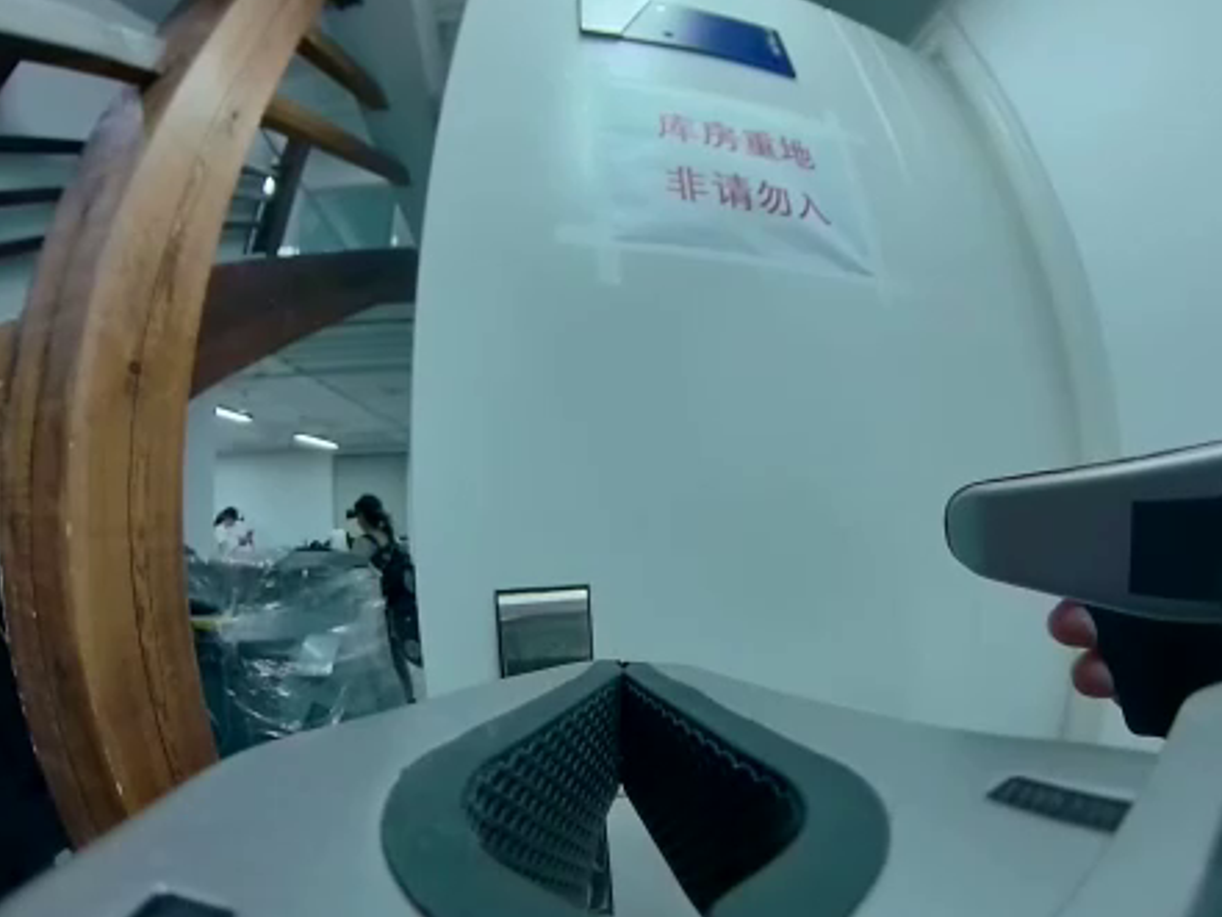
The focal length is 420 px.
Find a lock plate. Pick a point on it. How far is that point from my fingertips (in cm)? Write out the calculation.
Where the fingertips would meet: pixel (643, 654), depth ≈ 11.0 cm
Lock plate: pixel (544, 630), depth ≈ 28.4 cm
Ahead = object depth − fingertip depth = 28.4 − 11.0 = 17.4 cm
Right of the fingertips ≈ -5.8 cm
Down from the fingertips ≈ 6.7 cm
Straight-line distance = √(ahead² + right² + down²) = √(17.4² + (-5.8)² + 6.7²) = 19.5 cm
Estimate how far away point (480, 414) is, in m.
0.29
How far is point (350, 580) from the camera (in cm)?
92.2
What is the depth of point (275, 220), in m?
2.06
